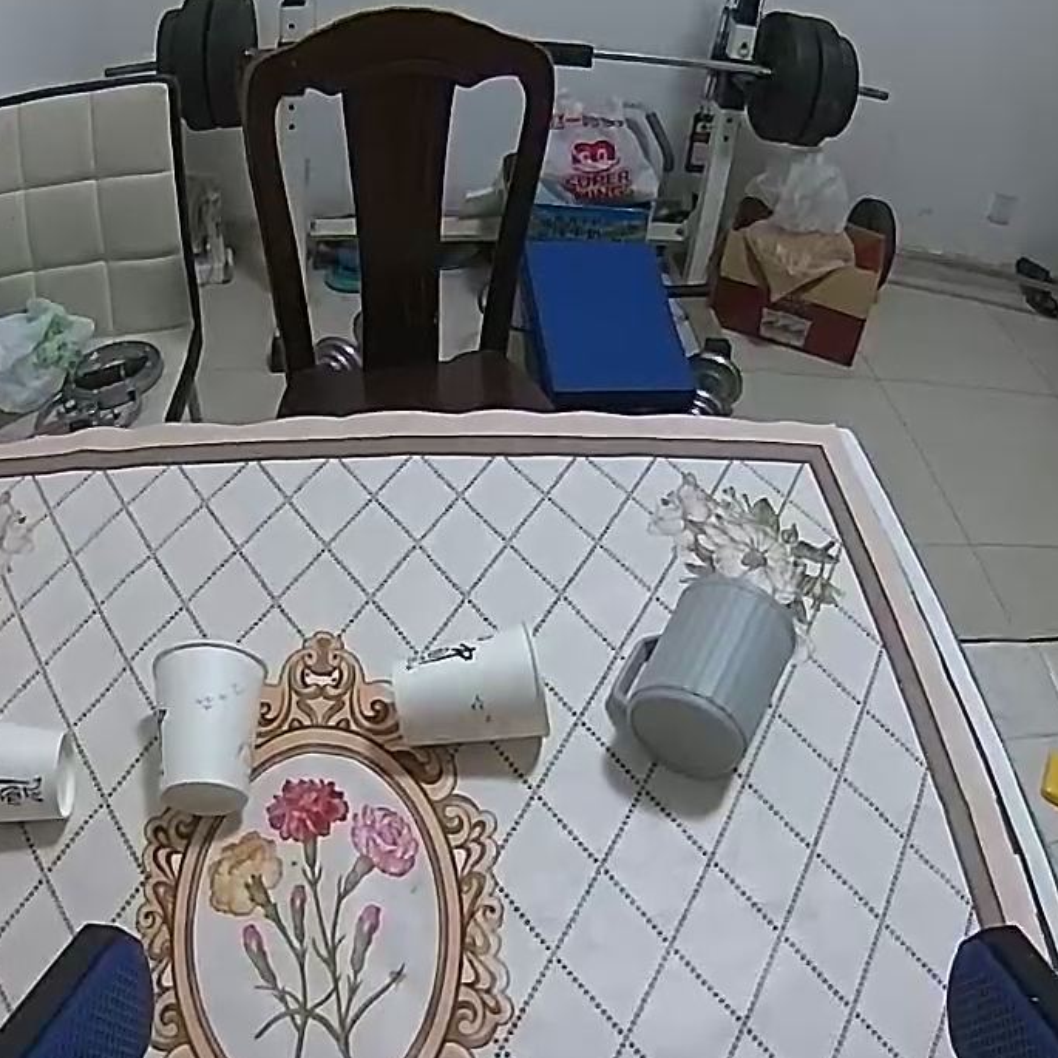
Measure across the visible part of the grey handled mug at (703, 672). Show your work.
Real size: about 12.5 cm
Edges: (661, 762), (745, 583)
Size in pixels = sqrt((745 - 661)^2 + (762 - 583)^2) = 198 px
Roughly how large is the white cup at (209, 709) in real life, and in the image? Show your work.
Real size: about 10.5 cm
Edges: (209, 640), (209, 816)
Size in pixels = 816 - 640 = 176 px
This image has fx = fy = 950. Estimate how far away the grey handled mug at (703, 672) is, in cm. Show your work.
Distance = focal length * real size / size in pixels = 950 * 12.5 / 198 = 60.0 cm
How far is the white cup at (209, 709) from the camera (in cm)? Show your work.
Distance = focal length * real size / size in pixels = 950 * 10.5 / 176 = 56.7 cm
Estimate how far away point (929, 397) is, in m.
2.205
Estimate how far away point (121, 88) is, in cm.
112.1
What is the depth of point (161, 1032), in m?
0.465
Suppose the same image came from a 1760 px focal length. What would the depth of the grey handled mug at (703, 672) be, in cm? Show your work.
Distance = focal length * real size / size in pixels = 1760 * 12.5 / 198 = 111.1 cm
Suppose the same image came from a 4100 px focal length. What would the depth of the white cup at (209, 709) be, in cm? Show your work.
Distance = focal length * real size / size in pixels = 4100 * 10.5 / 176 = 244.6 cm
